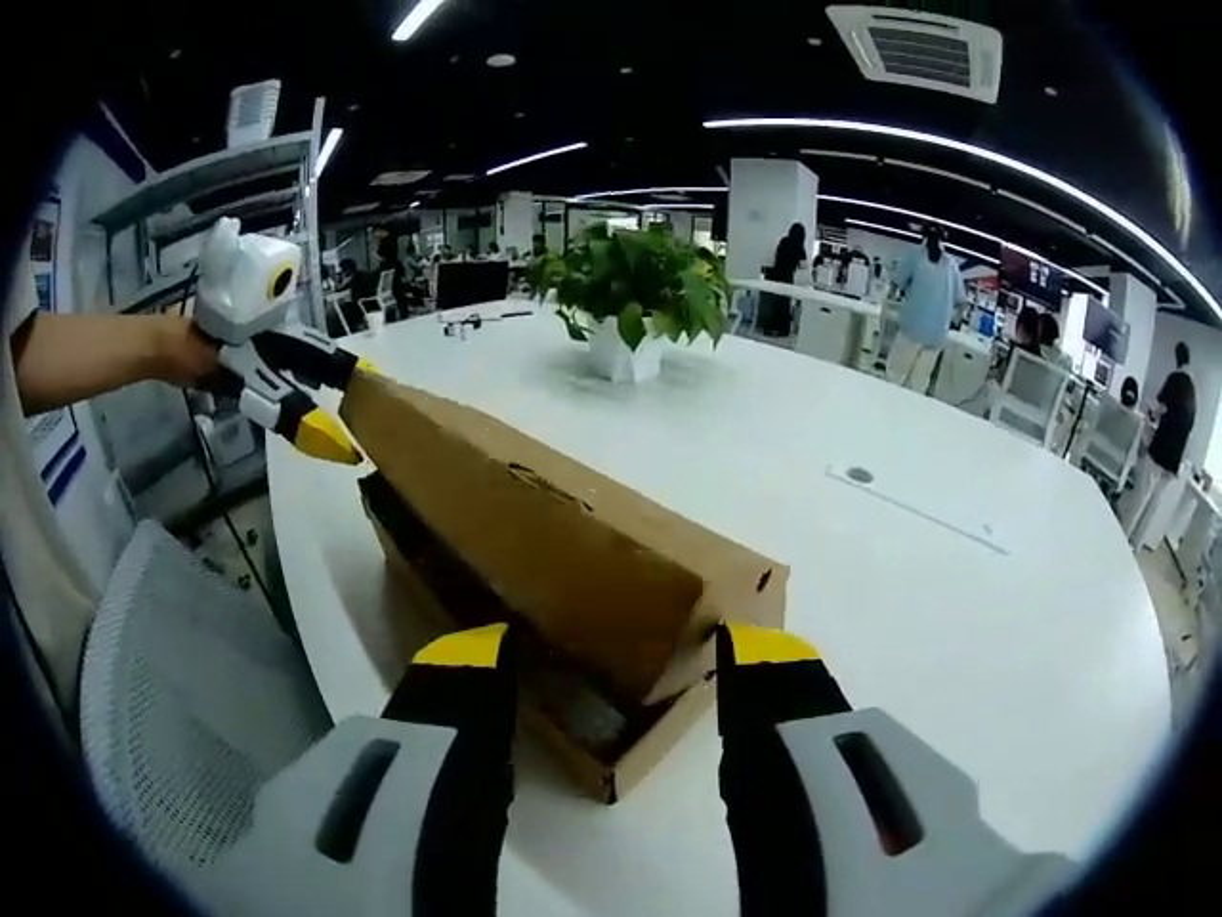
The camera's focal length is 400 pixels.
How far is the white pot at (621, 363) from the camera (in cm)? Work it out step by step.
Real span: about 13.7 cm
Opposite edges: (591, 339), (657, 371)
Span in the image = sqrt((657 - 591)^2 + (371 - 339)^2) = 73 px
Depth = focal length * real span / span in the image = 400 * 13.7 / 73 = 75.1 cm
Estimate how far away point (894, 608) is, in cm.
27.6
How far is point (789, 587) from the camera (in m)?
0.31
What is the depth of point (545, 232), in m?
5.66
